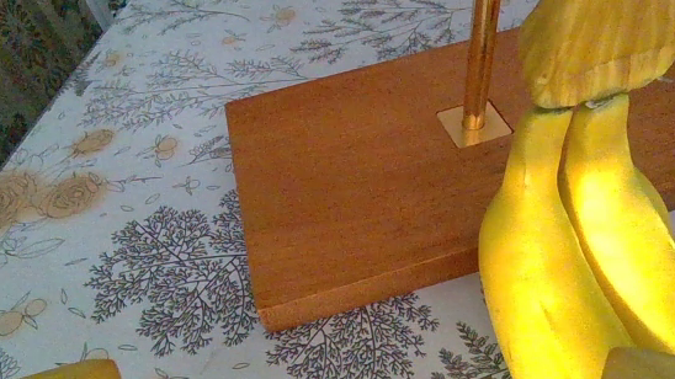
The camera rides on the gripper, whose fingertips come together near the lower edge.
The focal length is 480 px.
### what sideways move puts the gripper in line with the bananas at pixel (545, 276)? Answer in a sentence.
For the fingers to line up with the bananas at pixel (545, 276), the hand should shift 5.3 cm right.

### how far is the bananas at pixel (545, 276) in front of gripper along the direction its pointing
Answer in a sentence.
The gripper's remaining advance to be level with the bananas at pixel (545, 276) is 4.4 cm.

